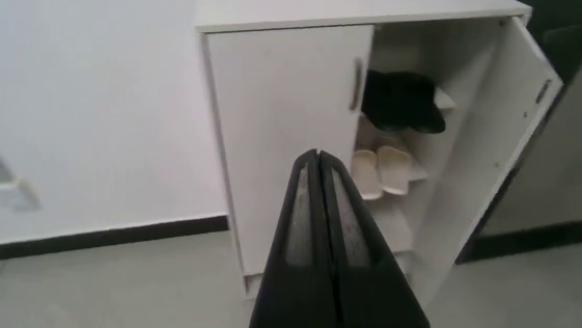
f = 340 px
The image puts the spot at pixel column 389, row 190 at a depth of 72.6 cm.
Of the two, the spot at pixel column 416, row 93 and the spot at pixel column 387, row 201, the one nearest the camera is the spot at pixel column 416, row 93.
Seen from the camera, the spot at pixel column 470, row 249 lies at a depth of 98.1 cm.
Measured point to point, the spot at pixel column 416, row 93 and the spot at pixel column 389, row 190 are 20.5 cm apart.
